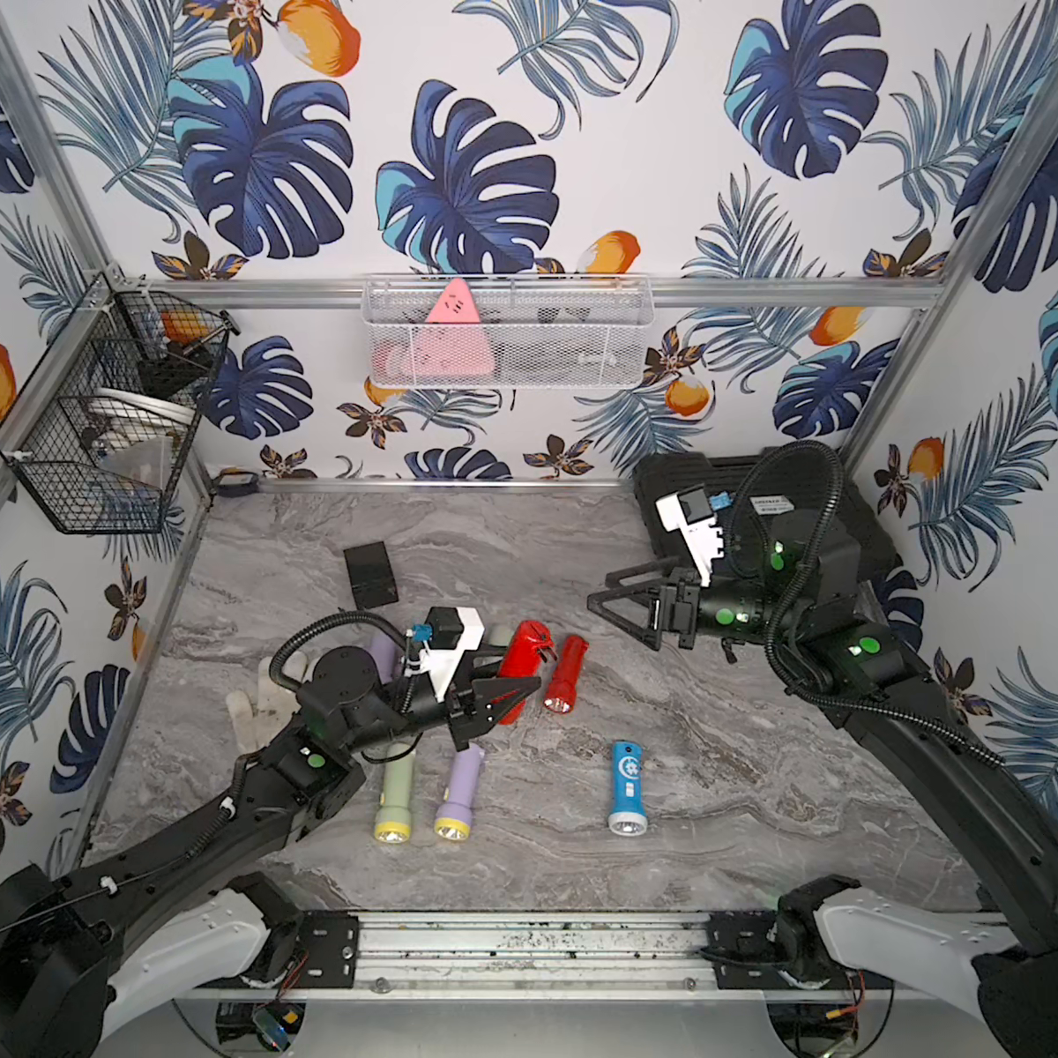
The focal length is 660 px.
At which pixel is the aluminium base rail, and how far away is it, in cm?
(399, 955), 76.9 cm
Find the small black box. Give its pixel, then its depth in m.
(369, 567), 1.074 m
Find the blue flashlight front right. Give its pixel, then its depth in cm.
(628, 817), 82.0 cm
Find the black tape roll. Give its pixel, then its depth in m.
(234, 480), 1.240 m
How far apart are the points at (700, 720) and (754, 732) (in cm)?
7.5
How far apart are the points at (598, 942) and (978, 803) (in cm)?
47.5
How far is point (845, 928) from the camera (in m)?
0.61
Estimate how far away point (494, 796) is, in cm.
88.3
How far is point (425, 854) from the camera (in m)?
0.83
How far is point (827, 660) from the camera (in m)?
0.53
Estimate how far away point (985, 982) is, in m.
0.45
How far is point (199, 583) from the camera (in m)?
1.10
